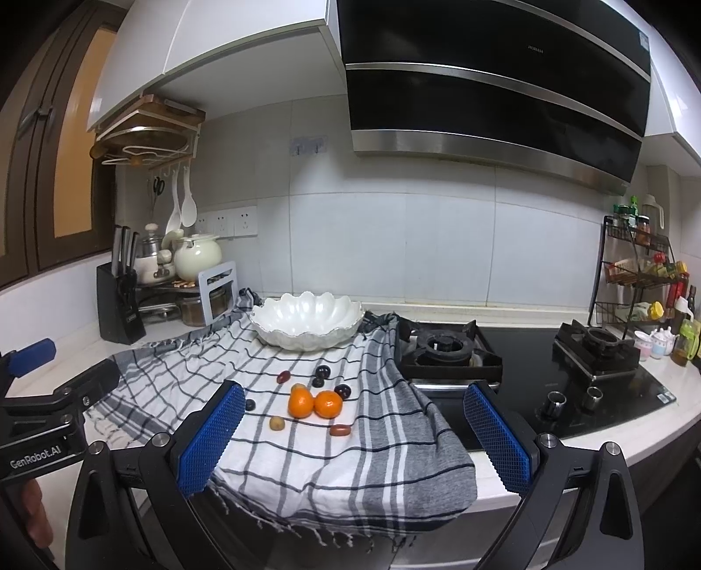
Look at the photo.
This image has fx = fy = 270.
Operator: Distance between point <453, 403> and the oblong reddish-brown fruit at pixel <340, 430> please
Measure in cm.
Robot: approx. 19.5 centimetres
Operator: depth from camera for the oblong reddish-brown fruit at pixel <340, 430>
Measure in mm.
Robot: approx. 349 millimetres
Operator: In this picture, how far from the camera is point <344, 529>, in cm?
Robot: approx. 26.7 centimetres
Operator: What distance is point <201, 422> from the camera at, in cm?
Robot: approx. 7.7 centimetres
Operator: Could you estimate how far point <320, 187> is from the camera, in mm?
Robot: approx. 702 millimetres
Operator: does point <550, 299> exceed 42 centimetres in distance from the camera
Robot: yes
